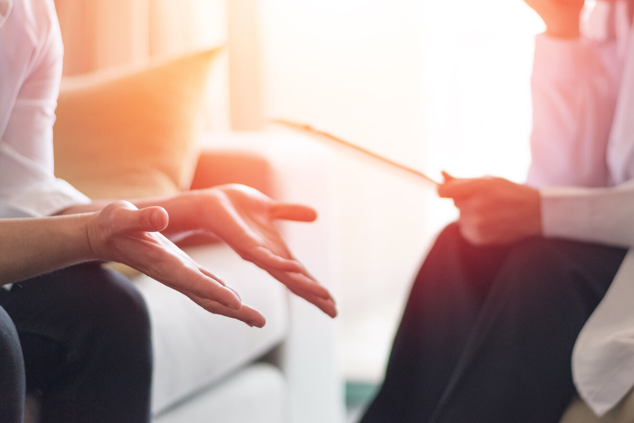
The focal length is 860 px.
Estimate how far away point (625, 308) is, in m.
1.07
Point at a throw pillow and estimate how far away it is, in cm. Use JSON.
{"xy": [132, 128], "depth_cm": 122.2}
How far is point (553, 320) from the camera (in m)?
1.10
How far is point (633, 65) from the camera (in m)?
1.24
